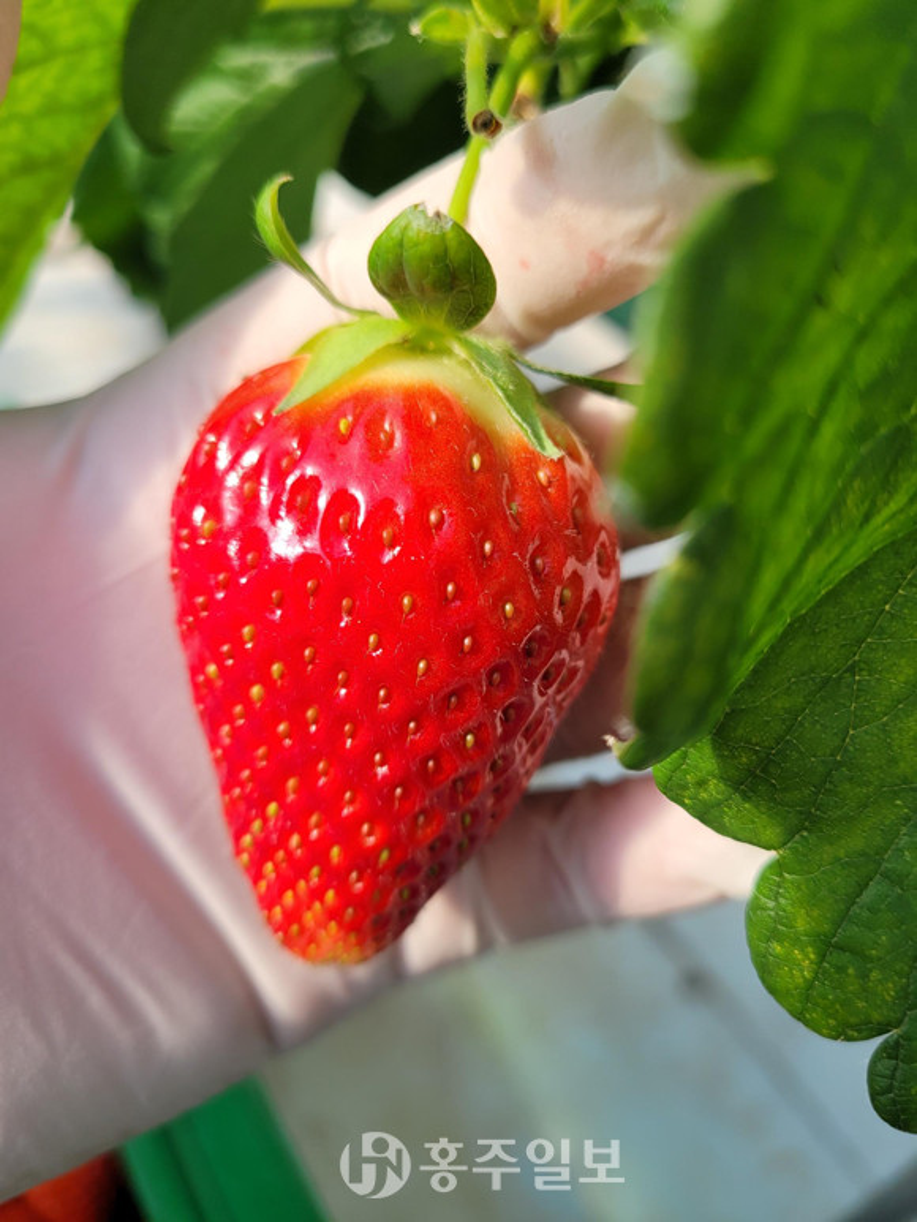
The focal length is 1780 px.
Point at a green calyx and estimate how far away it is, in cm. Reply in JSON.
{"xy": [422, 309], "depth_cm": 17.5}
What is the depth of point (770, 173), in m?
0.12
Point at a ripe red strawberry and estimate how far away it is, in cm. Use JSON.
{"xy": [381, 631], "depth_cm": 17.9}
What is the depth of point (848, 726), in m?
0.16
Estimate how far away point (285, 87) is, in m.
0.24
